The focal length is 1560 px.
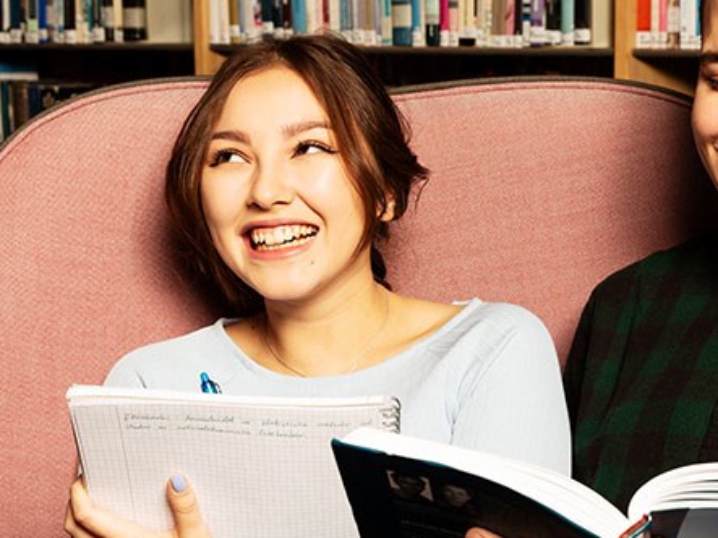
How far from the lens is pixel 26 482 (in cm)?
151

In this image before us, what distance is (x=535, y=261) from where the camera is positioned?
5.47ft

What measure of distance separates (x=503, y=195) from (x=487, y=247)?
6cm

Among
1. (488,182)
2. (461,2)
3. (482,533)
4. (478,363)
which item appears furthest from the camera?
(461,2)

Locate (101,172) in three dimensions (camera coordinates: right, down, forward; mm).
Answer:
(-255, -96, 1570)

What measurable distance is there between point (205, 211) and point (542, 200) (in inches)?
16.3

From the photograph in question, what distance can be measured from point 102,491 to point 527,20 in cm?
162

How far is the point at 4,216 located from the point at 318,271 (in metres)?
0.35

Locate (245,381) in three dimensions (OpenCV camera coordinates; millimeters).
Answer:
(-104, 104, 1444)

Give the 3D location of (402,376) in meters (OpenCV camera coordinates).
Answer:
(0.04, 0.10, 1.38)

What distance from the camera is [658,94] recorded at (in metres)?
1.72

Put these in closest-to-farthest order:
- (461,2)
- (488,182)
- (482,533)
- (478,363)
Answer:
(482,533) < (478,363) < (488,182) < (461,2)

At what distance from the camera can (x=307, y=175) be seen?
4.52 ft

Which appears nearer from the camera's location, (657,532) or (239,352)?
(657,532)

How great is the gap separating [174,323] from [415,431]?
0.34 meters

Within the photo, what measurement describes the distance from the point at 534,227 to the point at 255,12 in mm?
1440

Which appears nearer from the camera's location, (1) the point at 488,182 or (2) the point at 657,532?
(2) the point at 657,532

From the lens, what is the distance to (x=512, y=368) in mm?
1358

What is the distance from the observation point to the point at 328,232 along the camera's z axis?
1386 mm

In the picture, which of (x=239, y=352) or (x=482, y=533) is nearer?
(x=482, y=533)

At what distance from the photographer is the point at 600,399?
1505 mm

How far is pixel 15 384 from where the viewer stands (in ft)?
4.98

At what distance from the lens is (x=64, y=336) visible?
5.06ft
